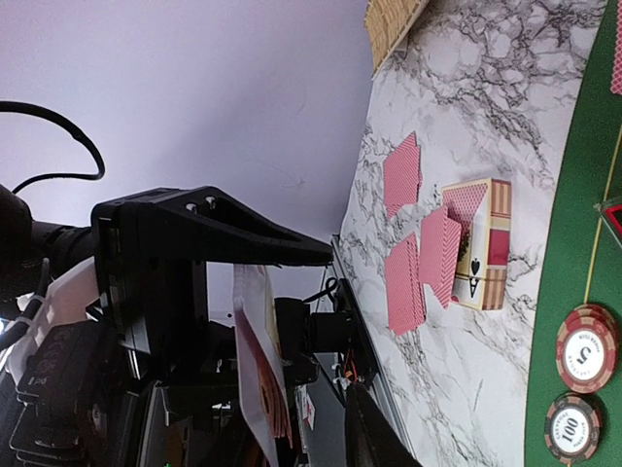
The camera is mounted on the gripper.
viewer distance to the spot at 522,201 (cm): 19
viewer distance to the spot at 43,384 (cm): 6
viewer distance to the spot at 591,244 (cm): 13
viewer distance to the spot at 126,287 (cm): 13
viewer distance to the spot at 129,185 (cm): 55
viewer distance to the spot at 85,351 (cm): 8
